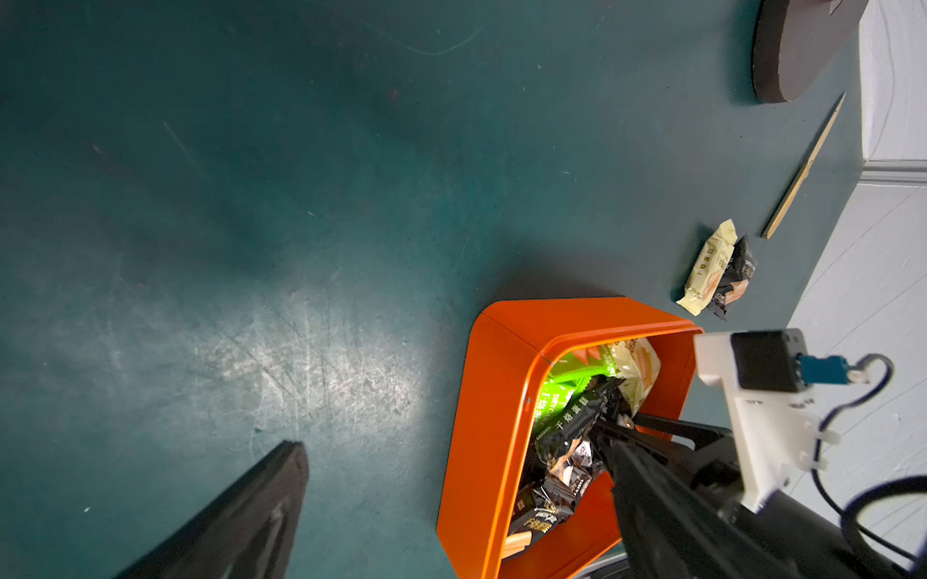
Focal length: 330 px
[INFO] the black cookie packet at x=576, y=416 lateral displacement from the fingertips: Right: 79 millimeters
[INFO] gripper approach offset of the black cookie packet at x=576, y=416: 94 millimeters
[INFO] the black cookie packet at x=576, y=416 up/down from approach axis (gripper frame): Down: 86 millimeters
